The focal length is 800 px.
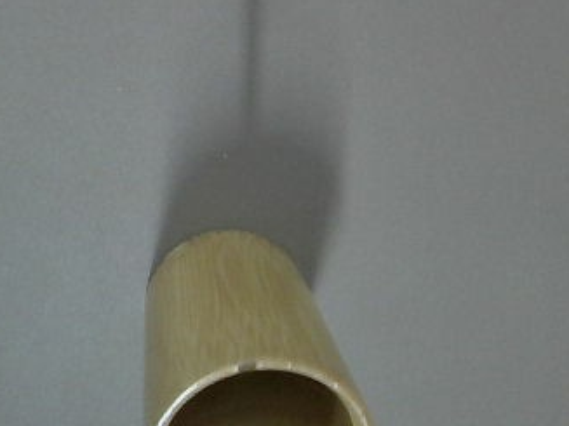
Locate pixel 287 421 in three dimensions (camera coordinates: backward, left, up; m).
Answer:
(-0.361, -0.001, -0.090)

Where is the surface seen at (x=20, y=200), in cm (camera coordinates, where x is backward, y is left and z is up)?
(-37.3, 12.5, 0.5)

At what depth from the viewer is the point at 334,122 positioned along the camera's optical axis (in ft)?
1.269

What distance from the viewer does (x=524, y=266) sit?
1.394 feet

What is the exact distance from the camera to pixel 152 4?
35.6 centimetres

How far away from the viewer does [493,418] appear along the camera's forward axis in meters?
0.448

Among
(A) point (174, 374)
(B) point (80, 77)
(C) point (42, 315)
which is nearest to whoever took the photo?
(A) point (174, 374)

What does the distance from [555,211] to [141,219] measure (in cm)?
20.6

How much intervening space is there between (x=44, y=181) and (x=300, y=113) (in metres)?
0.126

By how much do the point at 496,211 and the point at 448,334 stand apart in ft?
0.225

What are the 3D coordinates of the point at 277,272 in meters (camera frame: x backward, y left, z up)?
(-0.356, 0.003, -0.026)

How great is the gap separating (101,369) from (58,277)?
53 millimetres

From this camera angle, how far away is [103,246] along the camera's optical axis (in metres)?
0.387

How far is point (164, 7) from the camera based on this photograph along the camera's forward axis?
35.7 centimetres

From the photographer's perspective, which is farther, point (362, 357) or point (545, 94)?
point (362, 357)

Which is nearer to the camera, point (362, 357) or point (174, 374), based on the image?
point (174, 374)

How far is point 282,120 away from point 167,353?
0.131 metres

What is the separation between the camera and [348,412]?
0.980 ft

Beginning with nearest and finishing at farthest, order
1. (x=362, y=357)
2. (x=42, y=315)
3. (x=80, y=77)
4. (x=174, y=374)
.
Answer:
1. (x=174, y=374)
2. (x=80, y=77)
3. (x=42, y=315)
4. (x=362, y=357)

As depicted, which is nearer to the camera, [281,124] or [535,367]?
[281,124]

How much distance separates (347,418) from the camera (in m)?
0.320

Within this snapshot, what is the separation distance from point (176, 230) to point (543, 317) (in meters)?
0.194

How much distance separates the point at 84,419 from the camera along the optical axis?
1.354ft
